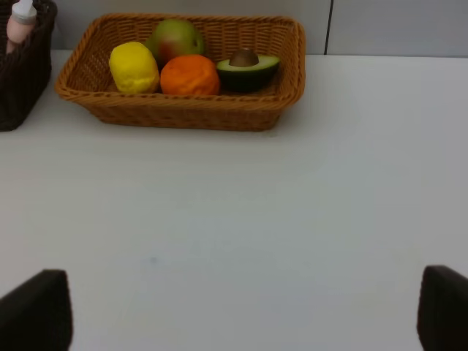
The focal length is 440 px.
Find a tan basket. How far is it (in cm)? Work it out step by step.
Pixel: (183, 112)
Opposite edges: (62, 69), (305, 74)
Size in the image = sqrt((305 - 62)**2 + (74 - 69)**2) = 243 px
True size ~ 29.6 cm
Depth = focal length * true size / size in the image = 440 * 29.6 / 243 = 53.6 cm
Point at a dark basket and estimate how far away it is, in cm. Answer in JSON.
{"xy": [22, 81], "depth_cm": 55.1}
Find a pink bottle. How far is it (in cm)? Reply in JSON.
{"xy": [21, 22], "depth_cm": 55.4}
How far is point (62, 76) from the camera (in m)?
0.54
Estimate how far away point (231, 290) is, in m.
0.41
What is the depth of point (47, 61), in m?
0.61
